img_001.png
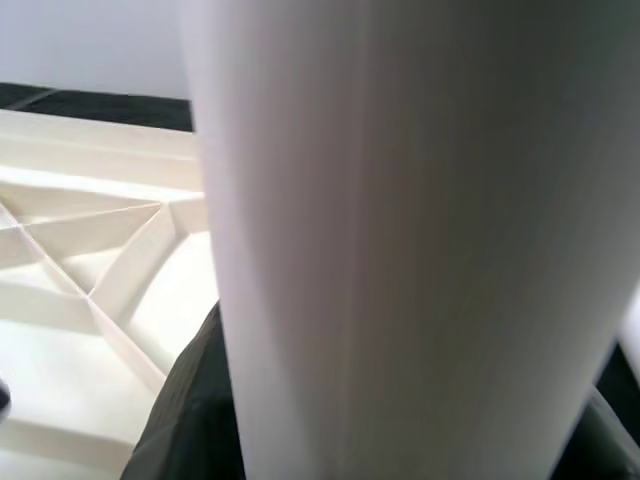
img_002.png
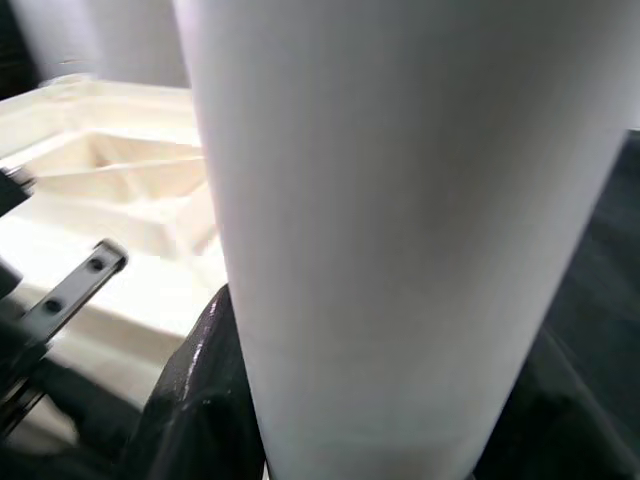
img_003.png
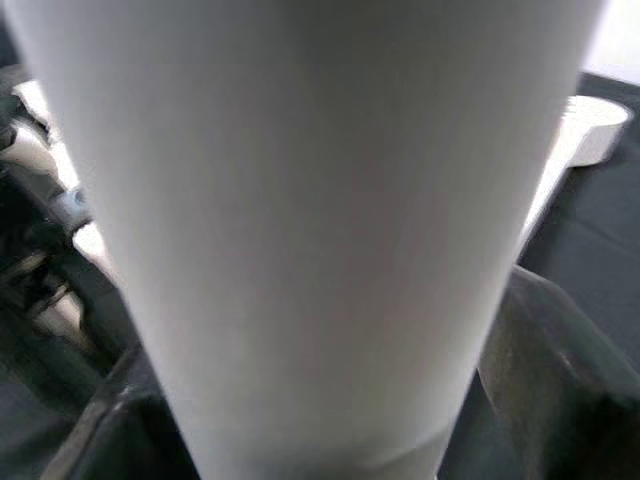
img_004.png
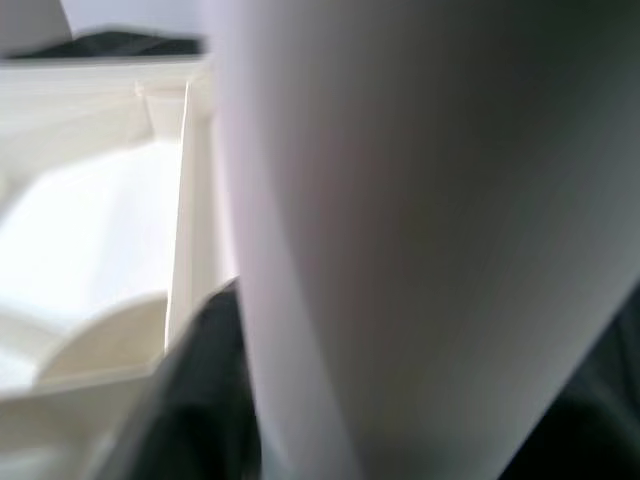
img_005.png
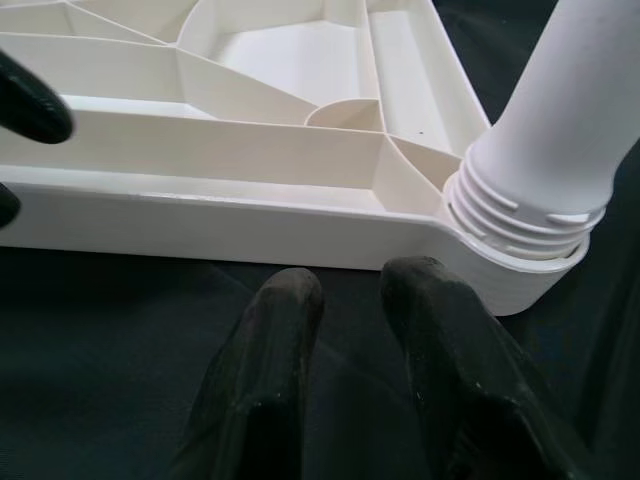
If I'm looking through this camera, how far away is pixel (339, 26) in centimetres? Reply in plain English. Maybe 34.7 centimetres.
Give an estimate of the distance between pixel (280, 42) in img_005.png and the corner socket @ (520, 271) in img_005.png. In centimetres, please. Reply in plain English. Somewhere around 26.6 centimetres.
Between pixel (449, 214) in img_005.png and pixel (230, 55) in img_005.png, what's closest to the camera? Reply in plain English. Pixel (449, 214) in img_005.png is in front.
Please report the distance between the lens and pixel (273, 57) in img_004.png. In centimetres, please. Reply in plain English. 3.8 centimetres, roughly.
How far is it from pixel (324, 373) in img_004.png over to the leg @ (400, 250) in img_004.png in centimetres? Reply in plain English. Around 2.4 centimetres, point to point.
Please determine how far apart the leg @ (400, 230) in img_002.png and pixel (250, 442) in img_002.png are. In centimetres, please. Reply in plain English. Just about 3.9 centimetres.
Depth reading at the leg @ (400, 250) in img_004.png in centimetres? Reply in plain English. About 5.1 centimetres from the camera.
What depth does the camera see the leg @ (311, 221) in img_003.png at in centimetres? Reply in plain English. 4.5 centimetres from the camera.
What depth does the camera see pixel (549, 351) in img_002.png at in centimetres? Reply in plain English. Roughly 6.0 centimetres from the viewpoint.
